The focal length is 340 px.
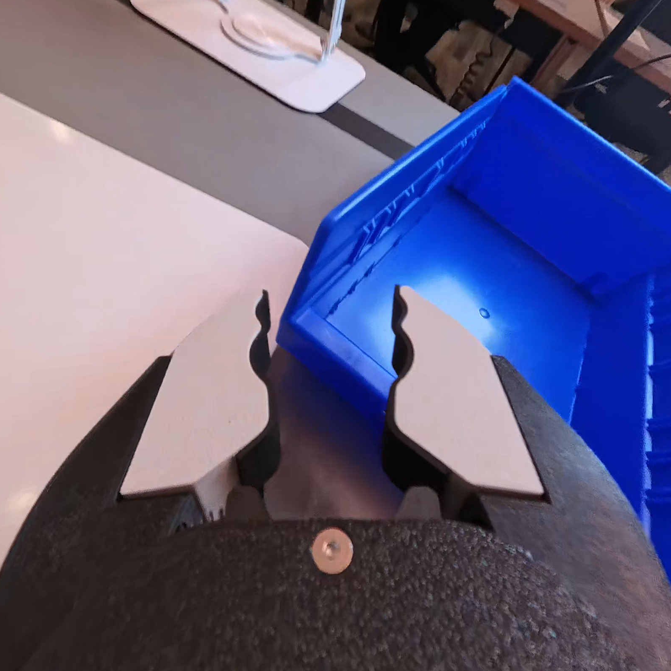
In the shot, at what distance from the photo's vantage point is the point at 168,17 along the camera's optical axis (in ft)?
1.04

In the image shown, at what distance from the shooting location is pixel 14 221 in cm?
18.4

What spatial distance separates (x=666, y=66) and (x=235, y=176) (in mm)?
1771

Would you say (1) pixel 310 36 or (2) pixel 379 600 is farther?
(1) pixel 310 36

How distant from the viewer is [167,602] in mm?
47

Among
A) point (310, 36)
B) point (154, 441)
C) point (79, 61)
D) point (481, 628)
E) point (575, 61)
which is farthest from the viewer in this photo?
point (575, 61)

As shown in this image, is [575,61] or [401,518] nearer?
[401,518]

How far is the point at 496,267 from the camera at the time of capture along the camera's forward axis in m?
0.31

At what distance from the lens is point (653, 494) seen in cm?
18.0

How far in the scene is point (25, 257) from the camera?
178mm

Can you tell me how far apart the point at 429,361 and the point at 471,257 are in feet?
0.81

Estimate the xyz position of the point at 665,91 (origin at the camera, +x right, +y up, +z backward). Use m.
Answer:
(1.147, 0.857, -1.132)

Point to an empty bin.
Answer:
(541, 187)

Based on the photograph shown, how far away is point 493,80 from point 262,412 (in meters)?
2.02

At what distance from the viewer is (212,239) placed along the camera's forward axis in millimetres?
223

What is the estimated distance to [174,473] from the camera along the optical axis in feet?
0.21

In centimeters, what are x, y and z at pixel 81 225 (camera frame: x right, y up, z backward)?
(-15.1, 6.7, -19.6)

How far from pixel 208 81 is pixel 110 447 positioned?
35.6cm
